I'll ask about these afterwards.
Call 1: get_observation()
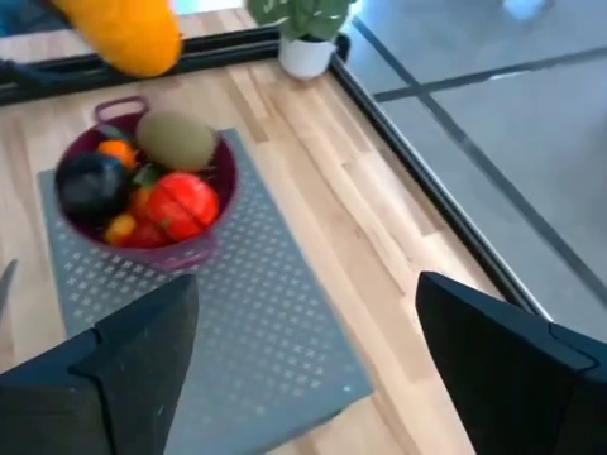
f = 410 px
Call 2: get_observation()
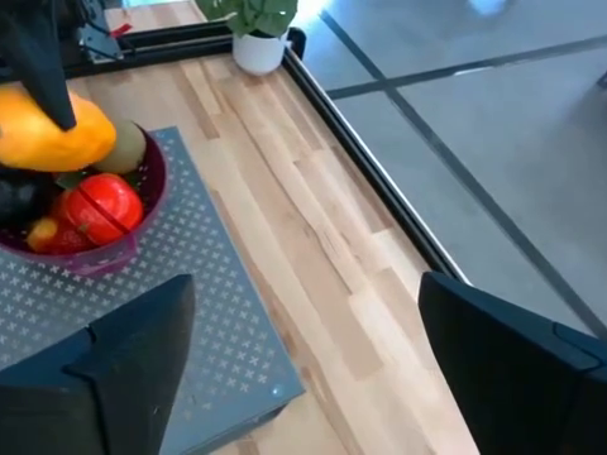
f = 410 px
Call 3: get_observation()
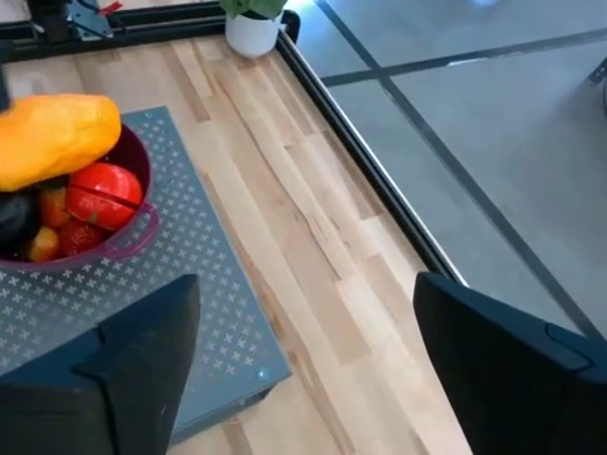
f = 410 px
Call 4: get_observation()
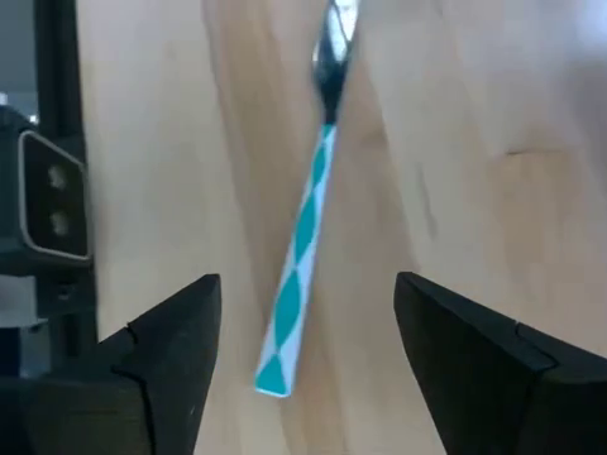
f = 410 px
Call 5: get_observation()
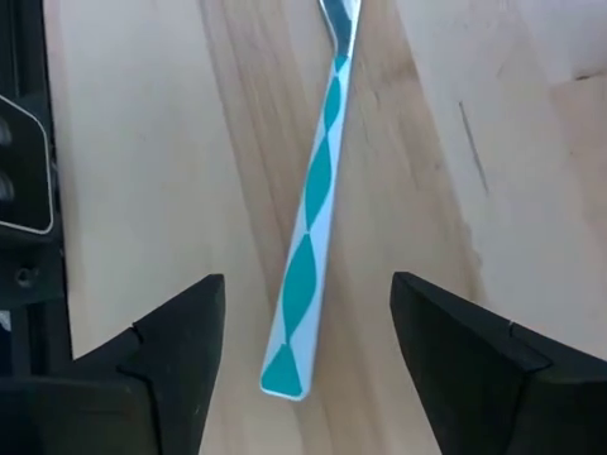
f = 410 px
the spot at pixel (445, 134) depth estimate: 0.151 m
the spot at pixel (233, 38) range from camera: 0.157 m
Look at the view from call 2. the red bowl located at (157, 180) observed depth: 0.349 m
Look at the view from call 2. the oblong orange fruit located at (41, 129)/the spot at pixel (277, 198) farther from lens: the spot at pixel (277, 198)
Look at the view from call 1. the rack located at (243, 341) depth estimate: 0.346 m
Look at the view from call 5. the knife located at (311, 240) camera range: 0.132 m
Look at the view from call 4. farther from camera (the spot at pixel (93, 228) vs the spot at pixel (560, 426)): the spot at pixel (93, 228)
